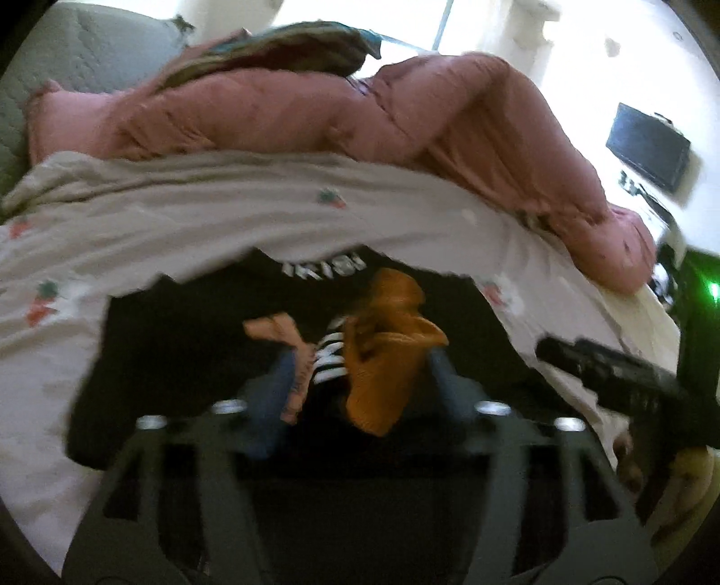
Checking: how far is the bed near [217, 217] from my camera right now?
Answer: 31.9 centimetres
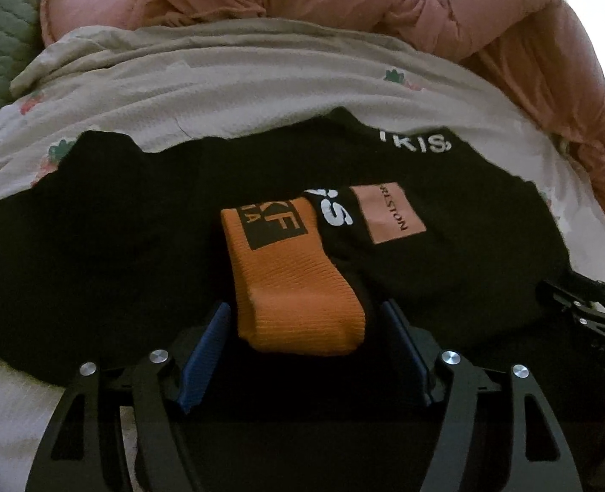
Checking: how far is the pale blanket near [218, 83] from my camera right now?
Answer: 22.5 centimetres
